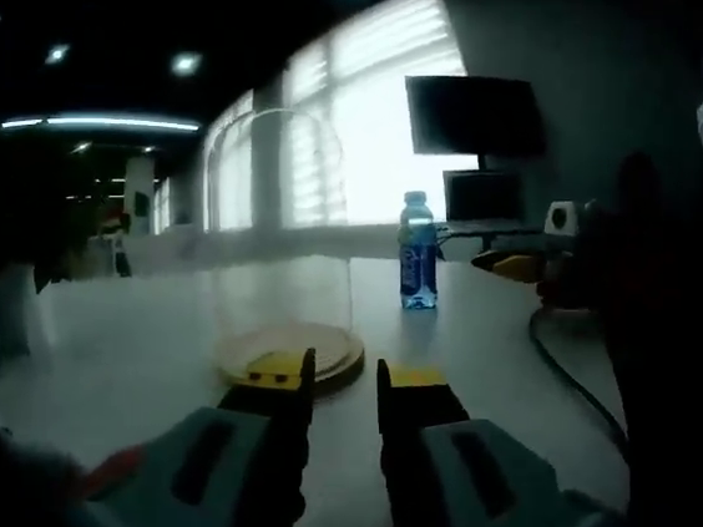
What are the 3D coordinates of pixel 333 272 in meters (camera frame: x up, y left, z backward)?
(-0.009, 0.018, -0.268)

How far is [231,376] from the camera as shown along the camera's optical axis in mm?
235

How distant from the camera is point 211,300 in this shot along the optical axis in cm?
54.1

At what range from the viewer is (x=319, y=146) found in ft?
0.78

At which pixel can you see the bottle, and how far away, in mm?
(418, 252), 452 mm

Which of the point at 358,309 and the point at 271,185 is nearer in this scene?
the point at 271,185

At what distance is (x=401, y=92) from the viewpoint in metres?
1.50

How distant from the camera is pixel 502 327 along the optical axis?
33.5 cm

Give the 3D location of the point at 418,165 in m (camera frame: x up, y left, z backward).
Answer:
(0.610, -0.421, -1.530)

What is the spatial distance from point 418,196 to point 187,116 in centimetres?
423.1

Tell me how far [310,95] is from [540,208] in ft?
6.85

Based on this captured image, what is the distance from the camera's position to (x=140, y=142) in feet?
10.05

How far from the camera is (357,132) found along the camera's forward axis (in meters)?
1.78

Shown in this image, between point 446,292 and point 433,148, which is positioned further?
point 433,148

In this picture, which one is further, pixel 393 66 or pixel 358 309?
pixel 393 66

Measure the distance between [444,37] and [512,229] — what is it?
1434 mm

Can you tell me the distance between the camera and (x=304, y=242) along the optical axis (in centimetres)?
25.0

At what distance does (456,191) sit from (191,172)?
15.254ft
